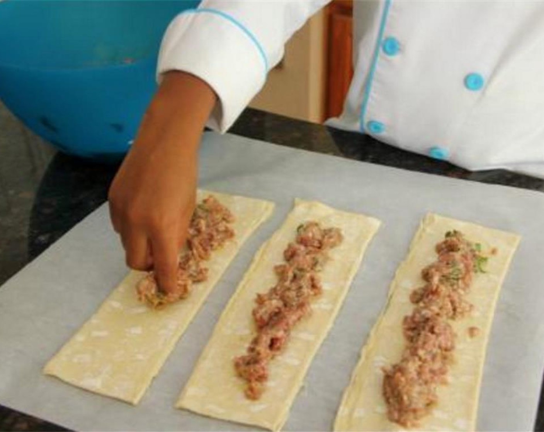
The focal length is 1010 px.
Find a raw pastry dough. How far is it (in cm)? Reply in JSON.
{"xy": [141, 328], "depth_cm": 83.3}
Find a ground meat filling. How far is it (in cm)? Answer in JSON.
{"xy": [431, 330], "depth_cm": 80.5}
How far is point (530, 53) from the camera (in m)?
0.899
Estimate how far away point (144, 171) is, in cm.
73.0
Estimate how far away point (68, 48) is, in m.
1.006
